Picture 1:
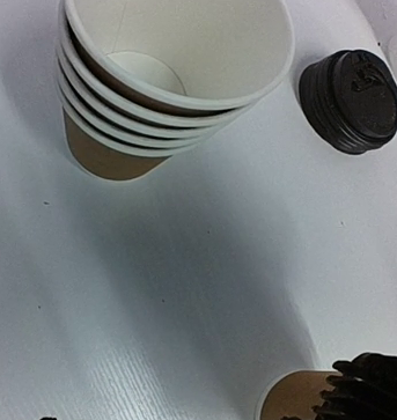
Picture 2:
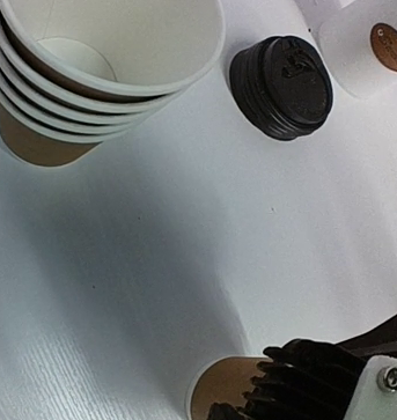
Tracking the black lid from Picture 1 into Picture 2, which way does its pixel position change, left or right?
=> Left.
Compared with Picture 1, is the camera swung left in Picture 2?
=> No.
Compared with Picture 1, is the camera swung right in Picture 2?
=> Yes.
